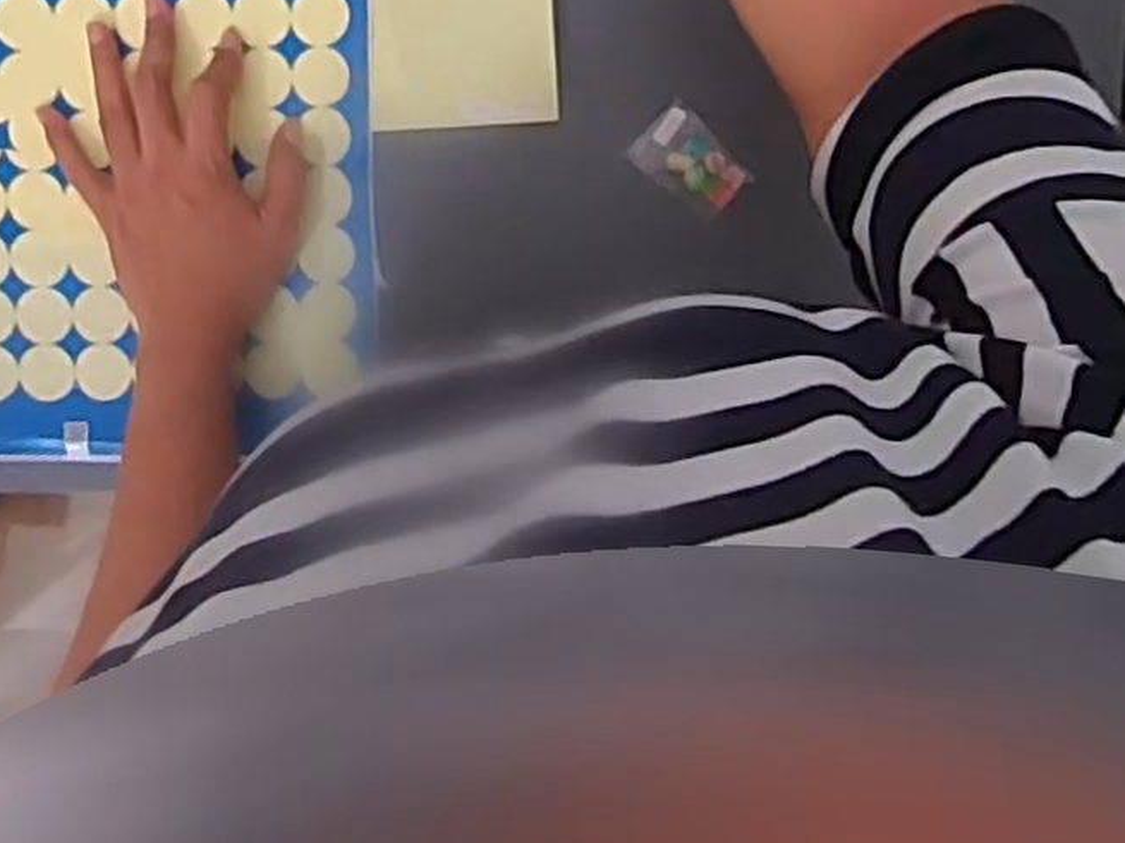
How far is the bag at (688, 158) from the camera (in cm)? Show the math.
Edges: (650, 122), (733, 201)
Real span ≈ 5.7 cm
Span in the image = √((733 − 650)² + (201 − 122)²) = 115 px
Focal length ≈ 1150 px
Depth = focal length × real span / span in the image = 1150 × 5.7 / 115 = 57.0 cm
